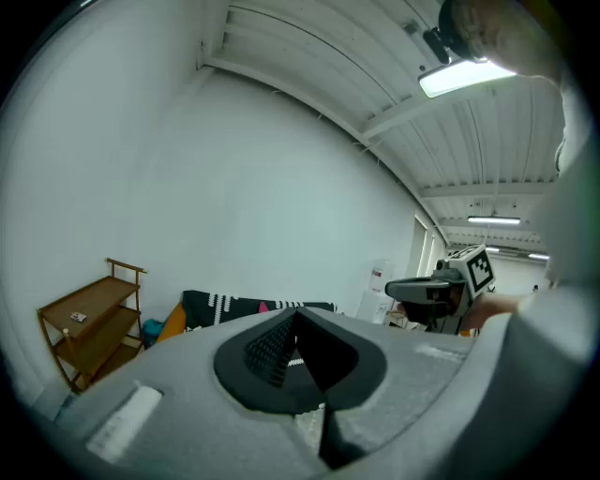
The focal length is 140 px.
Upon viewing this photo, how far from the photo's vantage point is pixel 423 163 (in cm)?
185.2

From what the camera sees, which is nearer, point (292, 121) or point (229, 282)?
point (229, 282)

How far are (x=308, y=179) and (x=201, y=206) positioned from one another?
1.054 metres

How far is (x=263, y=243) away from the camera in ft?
4.054

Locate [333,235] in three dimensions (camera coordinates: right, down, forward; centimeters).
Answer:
(39.1, -3.5, 160.7)

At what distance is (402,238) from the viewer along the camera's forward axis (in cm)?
250.9

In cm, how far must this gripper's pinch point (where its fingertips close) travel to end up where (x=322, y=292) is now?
157.6

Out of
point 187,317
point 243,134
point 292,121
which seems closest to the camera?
point 187,317

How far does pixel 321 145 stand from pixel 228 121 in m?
1.035

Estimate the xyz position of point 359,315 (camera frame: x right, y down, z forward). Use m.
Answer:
(0.891, 1.139, 1.859)

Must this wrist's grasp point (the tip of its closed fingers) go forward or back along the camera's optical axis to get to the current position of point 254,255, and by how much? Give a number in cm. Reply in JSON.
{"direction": "forward", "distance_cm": 108.8}

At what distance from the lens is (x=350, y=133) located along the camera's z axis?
5.179ft

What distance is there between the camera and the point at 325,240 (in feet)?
5.109

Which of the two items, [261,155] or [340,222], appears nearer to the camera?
[261,155]

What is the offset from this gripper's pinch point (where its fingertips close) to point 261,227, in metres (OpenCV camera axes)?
(-0.345, -0.154, 1.109)

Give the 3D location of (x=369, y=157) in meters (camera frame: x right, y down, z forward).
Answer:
(1.115, -1.297, 1.928)

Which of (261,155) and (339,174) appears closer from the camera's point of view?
(261,155)

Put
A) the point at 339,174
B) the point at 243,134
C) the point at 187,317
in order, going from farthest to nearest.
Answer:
the point at 339,174 → the point at 243,134 → the point at 187,317

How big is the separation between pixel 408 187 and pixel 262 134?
2.826m

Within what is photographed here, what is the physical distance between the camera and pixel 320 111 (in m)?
1.340

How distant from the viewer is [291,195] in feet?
4.397

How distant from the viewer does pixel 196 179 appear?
938 mm

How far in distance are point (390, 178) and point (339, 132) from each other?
4.317ft

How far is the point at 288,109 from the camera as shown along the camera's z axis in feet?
4.164

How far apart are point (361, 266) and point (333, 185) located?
116.5 centimetres

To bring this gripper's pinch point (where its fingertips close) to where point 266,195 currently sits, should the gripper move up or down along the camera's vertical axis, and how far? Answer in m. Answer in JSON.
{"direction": "up", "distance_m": 0.444}

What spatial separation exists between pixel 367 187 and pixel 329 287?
1506 millimetres
